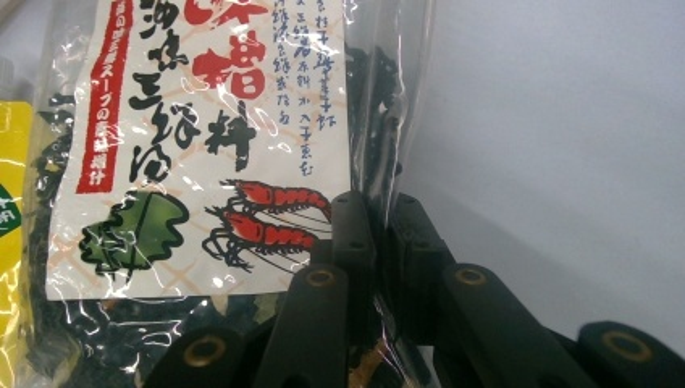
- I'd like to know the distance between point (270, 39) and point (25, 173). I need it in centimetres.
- 13.6 centimetres.
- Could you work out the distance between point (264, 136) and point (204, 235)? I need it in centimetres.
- 3.1 centimetres.
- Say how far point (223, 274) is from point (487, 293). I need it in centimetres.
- 6.3 centimetres.
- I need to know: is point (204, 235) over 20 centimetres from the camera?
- No.
